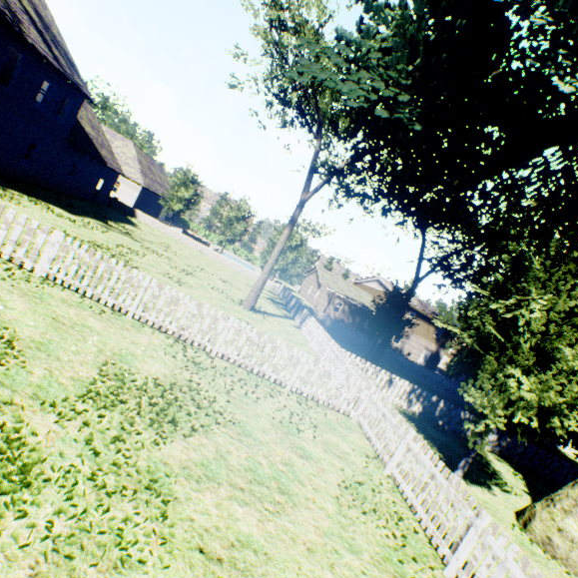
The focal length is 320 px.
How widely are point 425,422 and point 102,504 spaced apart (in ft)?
47.8

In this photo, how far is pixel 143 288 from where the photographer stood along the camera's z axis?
29.0 ft

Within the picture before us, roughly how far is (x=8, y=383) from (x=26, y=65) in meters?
20.6

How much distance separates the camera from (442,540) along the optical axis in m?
5.71

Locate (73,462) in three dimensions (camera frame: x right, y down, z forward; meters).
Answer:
(-2.63, 2.13, 3.92)

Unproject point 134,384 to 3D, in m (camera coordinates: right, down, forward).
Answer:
(-2.91, 1.81, 6.05)

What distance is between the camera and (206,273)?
78.2 ft

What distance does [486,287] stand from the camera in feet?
34.1

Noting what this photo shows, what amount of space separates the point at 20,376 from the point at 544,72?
63.8 ft

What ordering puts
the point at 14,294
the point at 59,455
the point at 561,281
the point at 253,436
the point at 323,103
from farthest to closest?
the point at 323,103, the point at 561,281, the point at 14,294, the point at 253,436, the point at 59,455

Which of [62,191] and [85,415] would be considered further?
[62,191]

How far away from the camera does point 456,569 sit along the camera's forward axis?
5.23 meters

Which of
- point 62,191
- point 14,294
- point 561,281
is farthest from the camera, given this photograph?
point 62,191

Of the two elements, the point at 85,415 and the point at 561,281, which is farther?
the point at 561,281

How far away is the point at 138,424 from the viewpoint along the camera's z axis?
5.10 meters

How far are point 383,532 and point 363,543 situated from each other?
2.43ft

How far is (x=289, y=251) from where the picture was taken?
39522mm

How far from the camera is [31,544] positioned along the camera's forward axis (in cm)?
293

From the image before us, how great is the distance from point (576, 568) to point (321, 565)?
27.0 feet

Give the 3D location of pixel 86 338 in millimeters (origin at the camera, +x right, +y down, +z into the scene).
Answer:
(-4234, 1053, 6772)

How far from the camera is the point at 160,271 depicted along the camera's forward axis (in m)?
16.5

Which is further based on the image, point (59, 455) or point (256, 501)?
point (256, 501)

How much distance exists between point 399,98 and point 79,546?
48.0 feet
